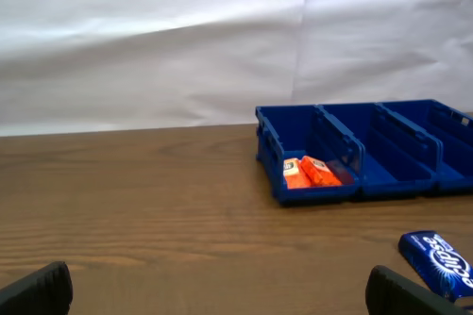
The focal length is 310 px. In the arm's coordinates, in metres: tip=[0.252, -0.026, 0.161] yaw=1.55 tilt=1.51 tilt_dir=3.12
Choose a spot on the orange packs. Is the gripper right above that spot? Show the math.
Orange packs: pixel (311, 174)
Going straight down, the gripper lands: below the picture
Offset right in the picture ≈ 0.108 m
Offset up in the picture ≈ 0.277 m
Picture right, in the arm's axes = (cos(yaw), sin(yaw)) = (cos(1.55), sin(1.55)) = (0.021, 1.000)
Picture up, in the arm's axes = (-sin(yaw), cos(yaw)) = (-1.000, 0.021)
Move = offset right × picture right + offset up × picture up = 0.108 × (0.021, 1.000) + 0.277 × (-1.000, 0.021) = (-0.275, 0.114) m
Goal = tip + move = (0.252, -0.026) + (-0.275, 0.114) = (-0.023, 0.088) m
Length of the move = √((-0.275)² + 0.114²) = 0.298 m
Lined up (within 0.02 m)? 0.298 ≥ 0.02, so no
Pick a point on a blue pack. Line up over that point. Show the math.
Blue pack: pixel (446, 269)
Going straight down, the gripper lands: below the picture
Offset right in the picture ≈ 0.200 m
Offset up in the picture ≈ 0.136 m
Picture right, in the arm's axes = (cos(yaw), sin(yaw)) = (cos(1.55), sin(1.55)) = (0.021, 1.000)
Picture up, in the arm's axes = (-sin(yaw), cos(yaw)) = (-1.000, 0.021)
Move = offset right × picture right + offset up × picture up = 0.200 × (0.021, 1.000) + 0.136 × (-1.000, 0.021) = (-0.132, 0.203) m
Goal = tip + move = (0.252, -0.026) + (-0.132, 0.203) = (0.120, 0.177) m
Length of the move = √((-0.132)² + 0.203²) = 0.242 m
Already lined up (within 0.02 m)? 0.242 ≥ 0.02, so no
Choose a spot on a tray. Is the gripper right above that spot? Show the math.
Tray: pixel (389, 165)
Going straight down, the gripper lands: below the picture
Offset right in the picture ≈ 0.238 m
Offset up in the picture ≈ 0.339 m
Picture right, in the arm's axes = (cos(yaw), sin(yaw)) = (cos(1.55), sin(1.55)) = (0.021, 1.000)
Picture up, in the arm's axes = (-sin(yaw), cos(yaw)) = (-1.000, 0.021)
Move = offset right × picture right + offset up × picture up = 0.238 × (0.021, 1.000) + 0.339 × (-1.000, 0.021) = (-0.334, 0.245) m
Goal = tip + move = (0.252, -0.026) + (-0.334, 0.245) = (-0.082, 0.219) m
Length of the move = √((-0.334)² + 0.245²) = 0.414 m
Lined up (within 0.02 m)? 0.414 ≥ 0.02, so no
